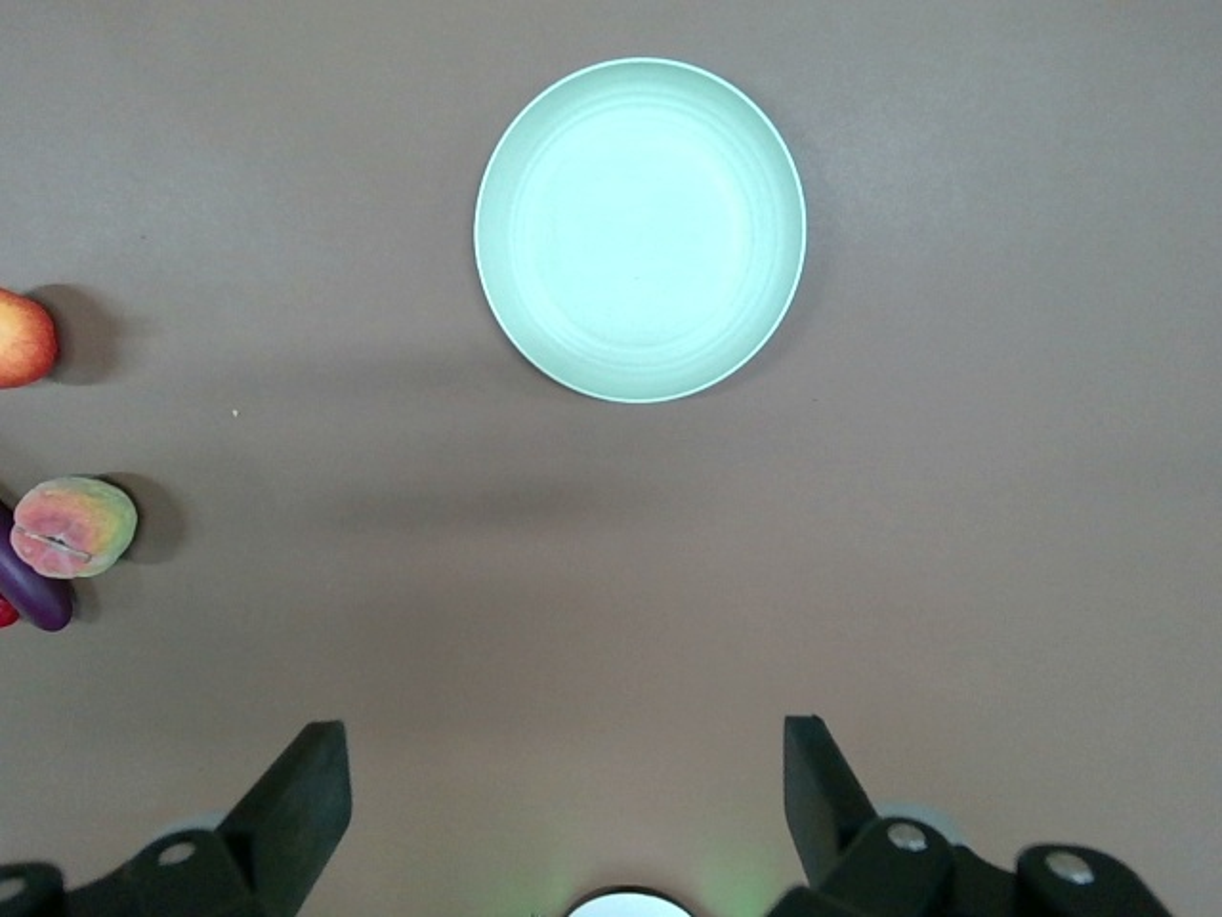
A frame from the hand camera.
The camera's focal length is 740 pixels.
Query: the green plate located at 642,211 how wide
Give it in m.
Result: 0.227
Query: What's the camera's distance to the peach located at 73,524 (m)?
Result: 0.555
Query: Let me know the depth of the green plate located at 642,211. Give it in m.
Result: 0.515
